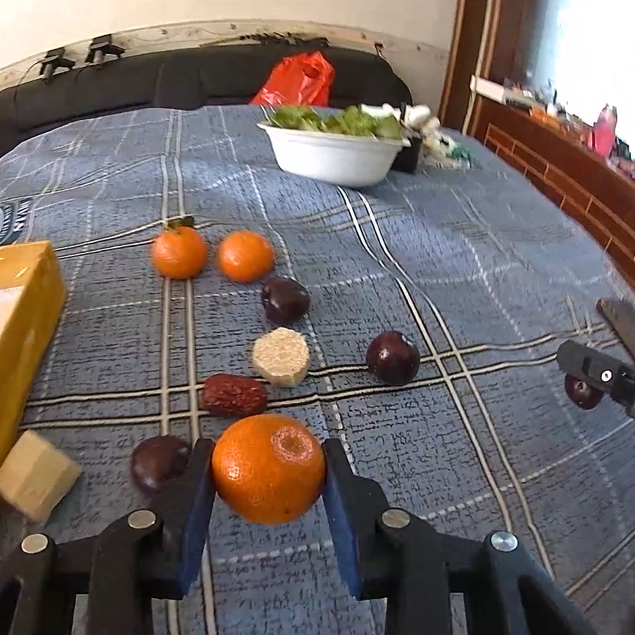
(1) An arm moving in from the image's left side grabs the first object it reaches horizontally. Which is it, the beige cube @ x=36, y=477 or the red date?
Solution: the beige cube
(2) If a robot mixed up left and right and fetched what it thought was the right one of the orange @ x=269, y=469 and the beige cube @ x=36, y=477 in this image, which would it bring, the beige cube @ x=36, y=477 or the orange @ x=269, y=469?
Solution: the beige cube
